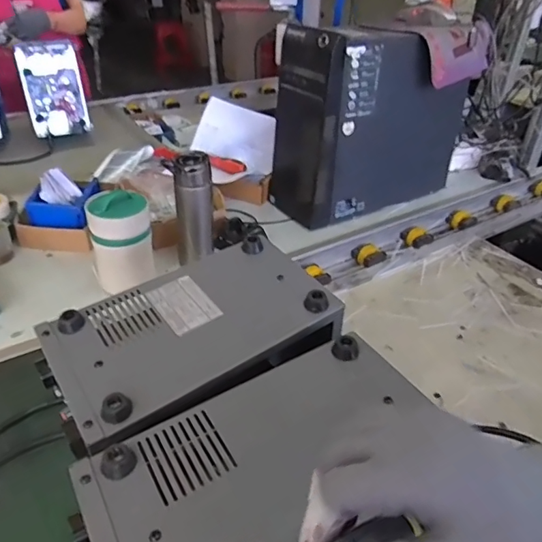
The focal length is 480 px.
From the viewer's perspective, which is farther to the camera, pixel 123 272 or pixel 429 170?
pixel 429 170

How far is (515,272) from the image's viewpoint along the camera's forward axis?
41.82 inches

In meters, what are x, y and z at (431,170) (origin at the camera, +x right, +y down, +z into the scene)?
(0.395, -0.249, 1.180)

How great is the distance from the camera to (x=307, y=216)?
1012mm

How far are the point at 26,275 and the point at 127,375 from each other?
52.0 cm

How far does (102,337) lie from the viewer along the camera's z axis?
469 mm

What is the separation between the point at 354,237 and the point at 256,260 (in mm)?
502

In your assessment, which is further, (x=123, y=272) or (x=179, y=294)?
(x=123, y=272)

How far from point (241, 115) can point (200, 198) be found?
0.443 metres

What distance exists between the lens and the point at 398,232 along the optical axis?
1.102 metres

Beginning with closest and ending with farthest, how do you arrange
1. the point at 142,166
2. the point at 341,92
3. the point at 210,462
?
the point at 210,462 < the point at 341,92 < the point at 142,166

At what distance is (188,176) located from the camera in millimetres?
781

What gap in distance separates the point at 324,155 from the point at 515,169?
0.646 meters

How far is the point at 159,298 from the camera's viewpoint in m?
0.512

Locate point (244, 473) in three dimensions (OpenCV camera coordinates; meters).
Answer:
(-0.020, 0.149, 0.356)

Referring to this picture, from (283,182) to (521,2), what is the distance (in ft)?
3.158

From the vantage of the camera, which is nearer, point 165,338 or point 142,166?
point 165,338

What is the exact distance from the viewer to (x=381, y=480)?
22.2 cm

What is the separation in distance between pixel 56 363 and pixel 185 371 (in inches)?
4.72

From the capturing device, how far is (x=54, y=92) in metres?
1.347

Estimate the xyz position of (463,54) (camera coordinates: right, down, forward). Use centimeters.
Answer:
(38.1, -43.0, 94.7)

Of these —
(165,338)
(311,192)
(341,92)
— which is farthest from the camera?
(311,192)

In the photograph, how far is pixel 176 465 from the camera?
364mm
